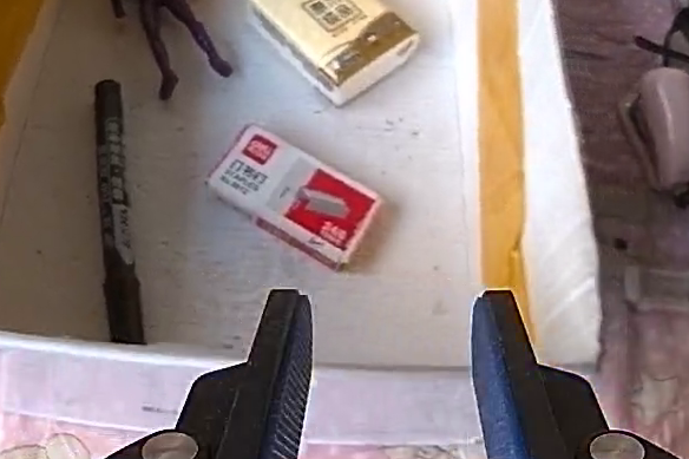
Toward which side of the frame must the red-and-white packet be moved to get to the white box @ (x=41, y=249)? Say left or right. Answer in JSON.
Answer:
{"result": "left"}
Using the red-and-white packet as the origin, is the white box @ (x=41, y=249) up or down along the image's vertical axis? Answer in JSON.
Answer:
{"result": "down"}
